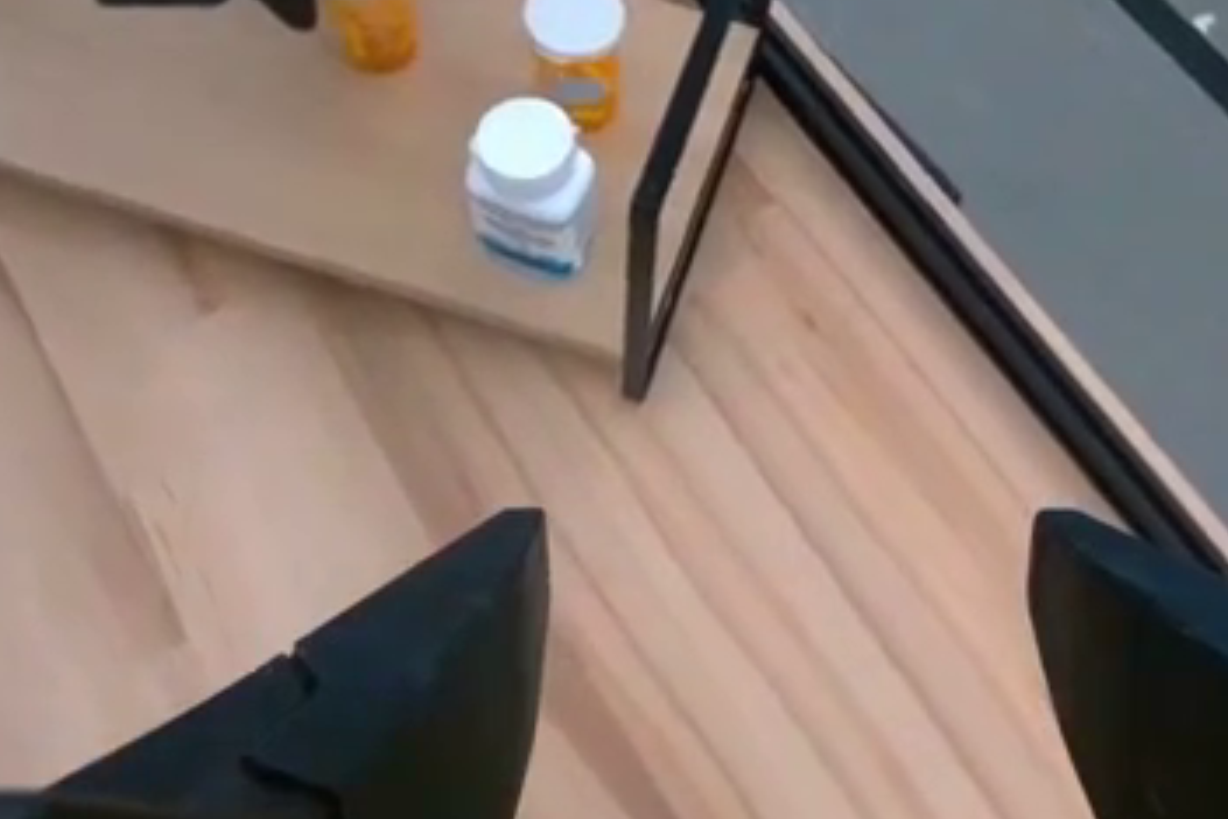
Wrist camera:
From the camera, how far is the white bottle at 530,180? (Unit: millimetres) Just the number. 451
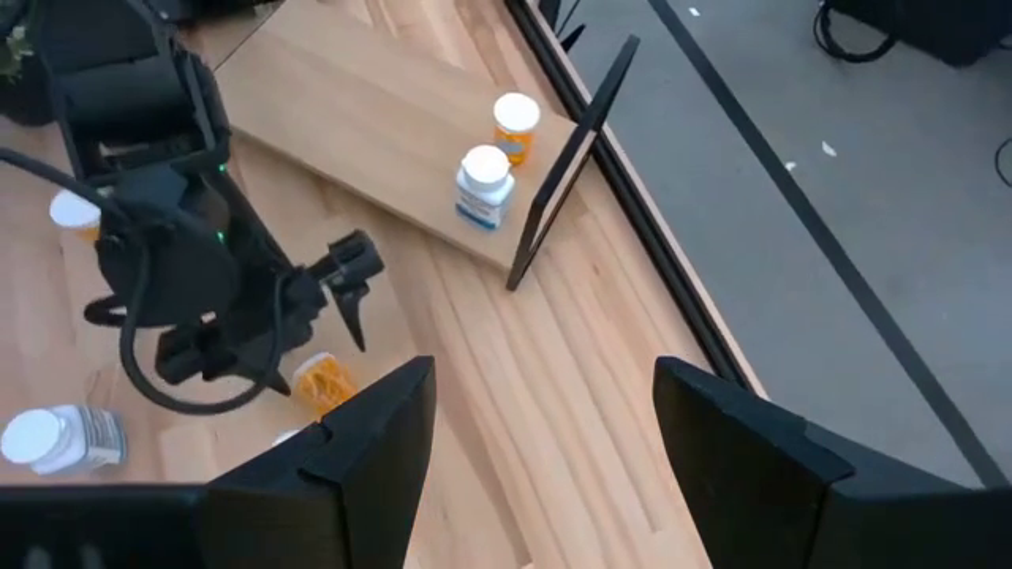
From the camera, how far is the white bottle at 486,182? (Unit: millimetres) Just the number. 446
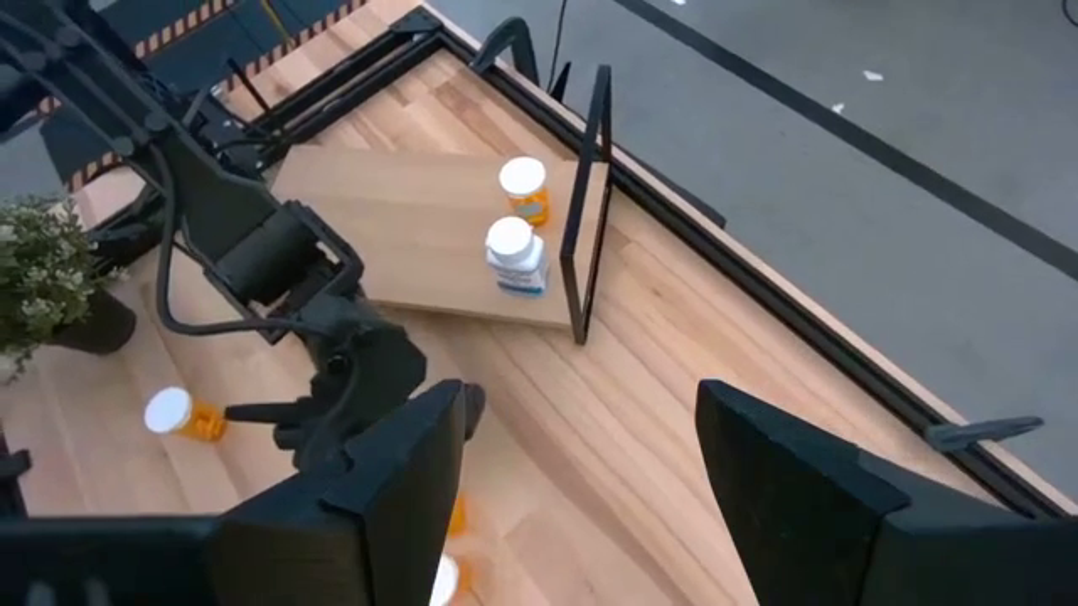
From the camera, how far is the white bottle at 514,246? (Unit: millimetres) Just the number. 479
